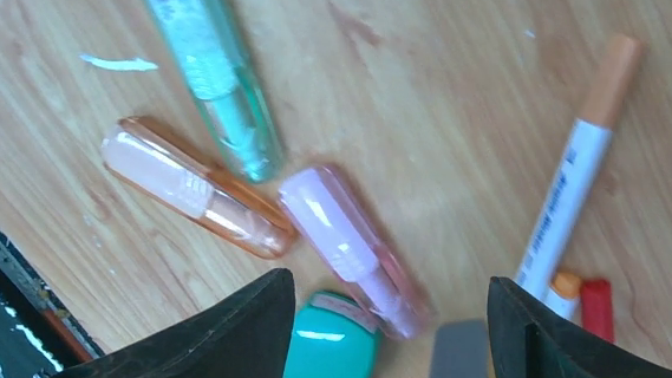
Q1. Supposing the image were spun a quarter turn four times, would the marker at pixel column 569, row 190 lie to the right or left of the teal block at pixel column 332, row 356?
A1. right

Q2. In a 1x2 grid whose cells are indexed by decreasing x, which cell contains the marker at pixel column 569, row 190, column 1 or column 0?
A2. column 0

